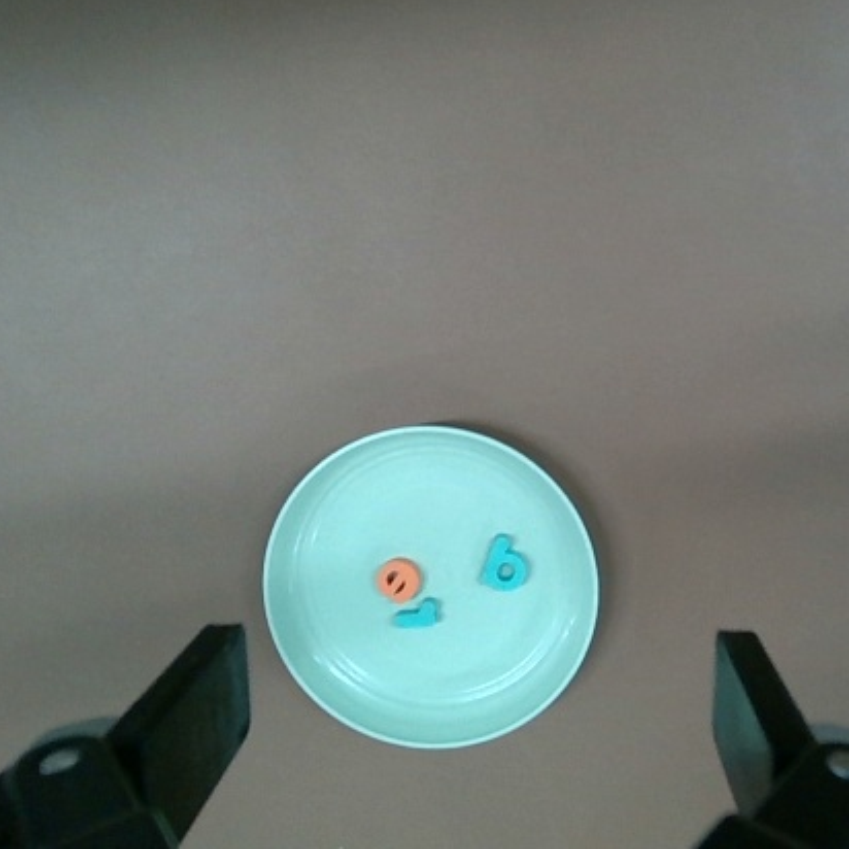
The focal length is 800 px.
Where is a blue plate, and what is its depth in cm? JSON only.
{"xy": [456, 664], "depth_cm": 49.8}
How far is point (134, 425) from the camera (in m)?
0.491
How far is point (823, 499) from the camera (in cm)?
48.2
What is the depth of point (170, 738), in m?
0.118
